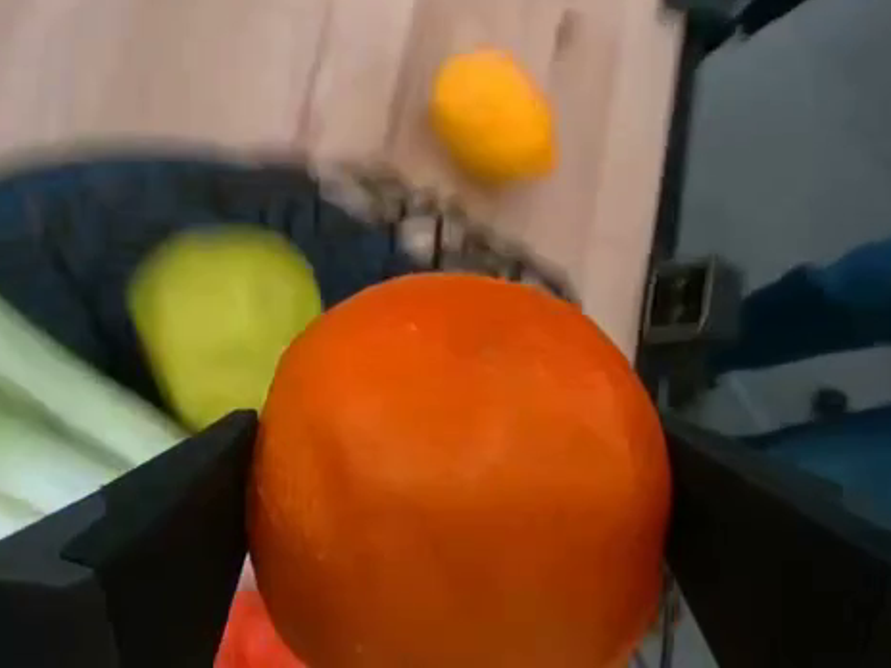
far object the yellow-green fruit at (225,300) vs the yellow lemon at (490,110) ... the yellow lemon
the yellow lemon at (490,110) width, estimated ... 6.1 centimeters
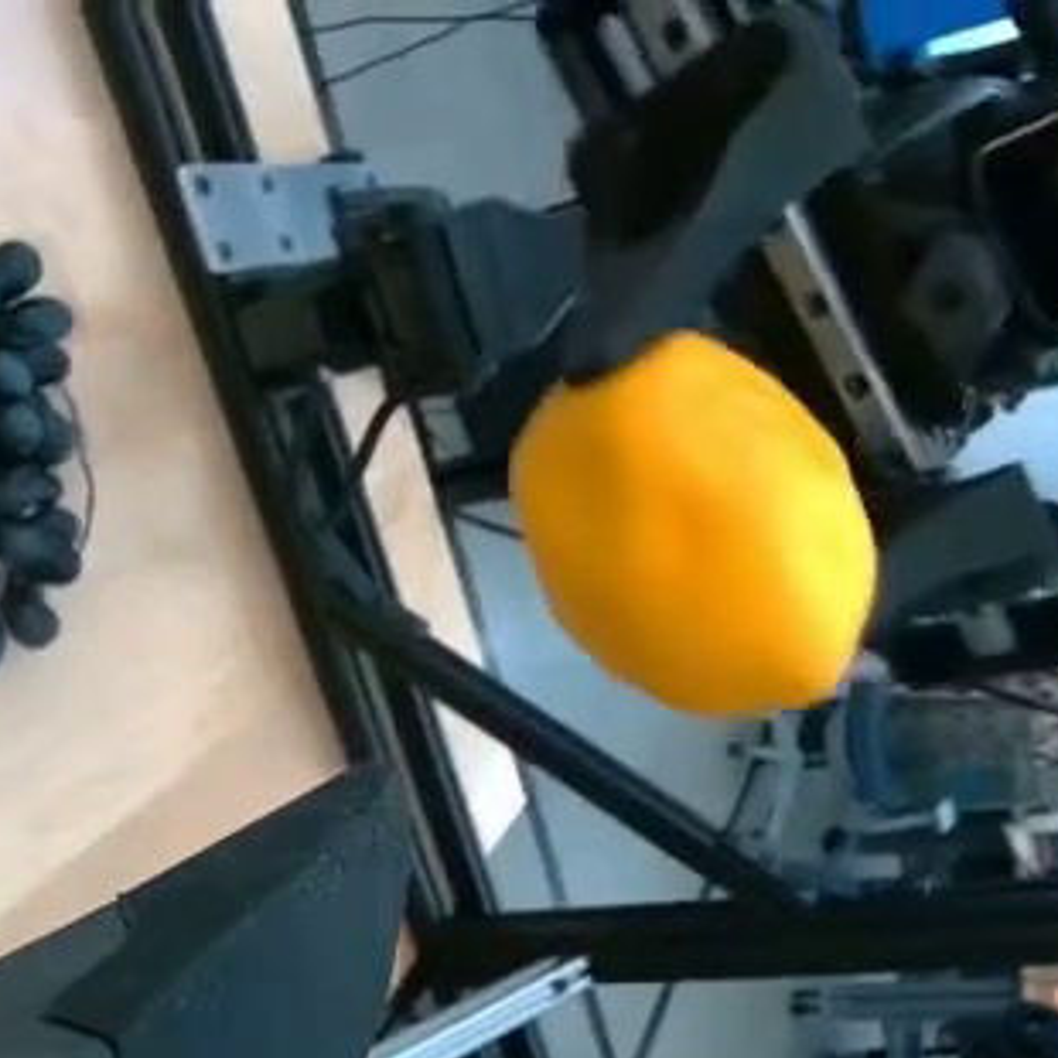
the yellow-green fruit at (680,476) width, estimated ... 5.1 centimeters
